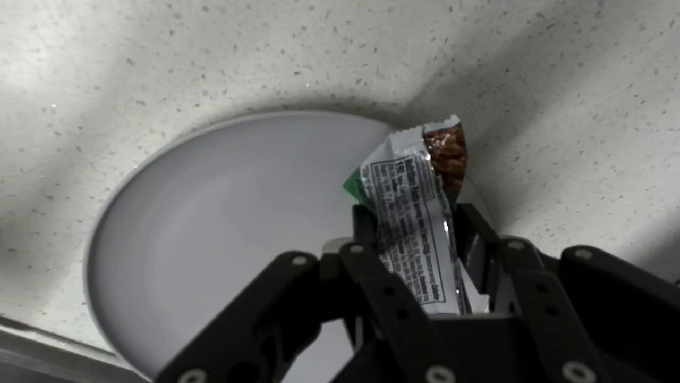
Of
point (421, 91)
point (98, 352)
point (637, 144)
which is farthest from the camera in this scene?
point (98, 352)

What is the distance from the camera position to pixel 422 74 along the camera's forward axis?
208 millimetres

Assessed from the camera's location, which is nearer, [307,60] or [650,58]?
[307,60]

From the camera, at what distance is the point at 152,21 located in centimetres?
17.8

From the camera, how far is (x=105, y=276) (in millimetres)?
235

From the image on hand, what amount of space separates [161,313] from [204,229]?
0.254ft

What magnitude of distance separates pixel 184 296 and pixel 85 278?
0.060 meters

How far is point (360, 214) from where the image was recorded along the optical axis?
165mm

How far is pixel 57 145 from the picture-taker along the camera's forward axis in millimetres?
202

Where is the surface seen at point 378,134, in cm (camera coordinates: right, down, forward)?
(1.9, -2.8, 20.8)

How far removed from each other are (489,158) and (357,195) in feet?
0.369

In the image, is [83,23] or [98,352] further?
[98,352]

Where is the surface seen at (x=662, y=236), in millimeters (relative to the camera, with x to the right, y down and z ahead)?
(245, 38, 297)

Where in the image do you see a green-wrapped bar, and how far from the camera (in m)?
[411,205], 0.161 m

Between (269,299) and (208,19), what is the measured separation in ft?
0.461

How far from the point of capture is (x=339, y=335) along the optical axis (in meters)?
0.304

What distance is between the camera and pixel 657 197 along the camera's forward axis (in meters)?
0.276

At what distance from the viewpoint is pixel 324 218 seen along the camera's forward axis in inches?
9.63
